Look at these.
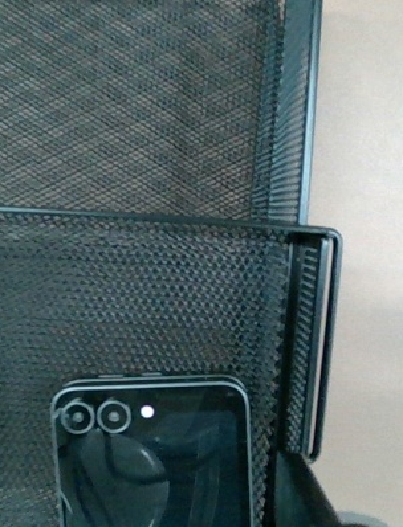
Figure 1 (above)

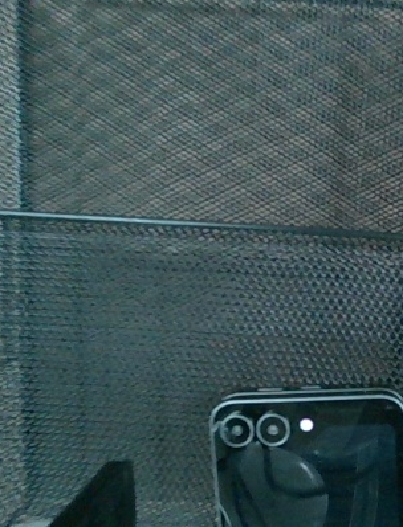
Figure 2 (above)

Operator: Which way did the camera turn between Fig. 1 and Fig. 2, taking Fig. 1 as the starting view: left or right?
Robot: left
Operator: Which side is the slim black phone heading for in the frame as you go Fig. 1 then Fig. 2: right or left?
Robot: right
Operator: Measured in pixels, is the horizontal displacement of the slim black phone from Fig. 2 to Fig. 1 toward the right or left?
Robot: left
